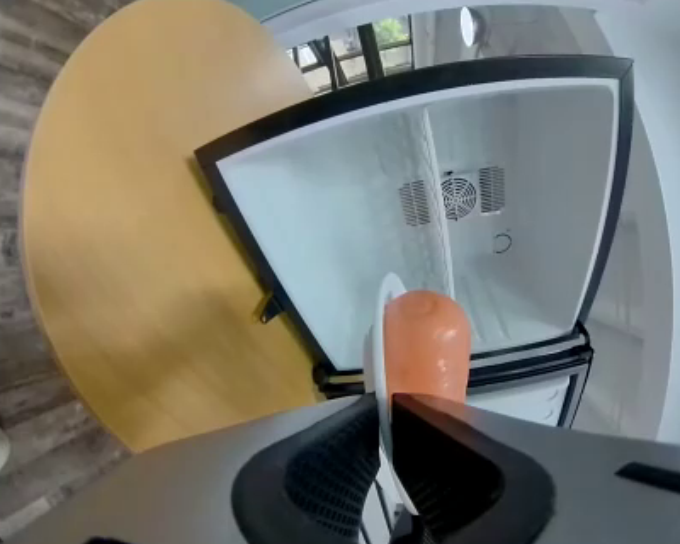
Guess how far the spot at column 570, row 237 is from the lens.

About 10.5 in.

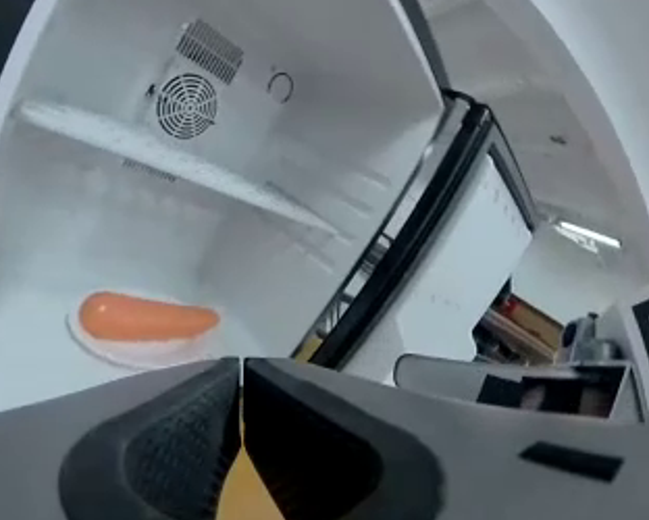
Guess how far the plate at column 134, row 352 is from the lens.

About 11.1 in.

